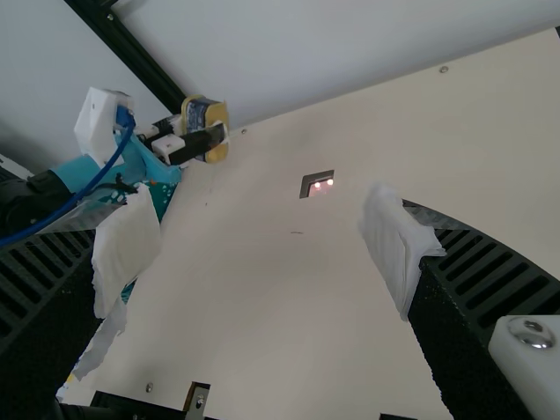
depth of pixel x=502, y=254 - 7.9 cm
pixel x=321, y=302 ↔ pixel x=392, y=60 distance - 48.6 cm
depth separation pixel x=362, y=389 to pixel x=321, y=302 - 8.6 cm
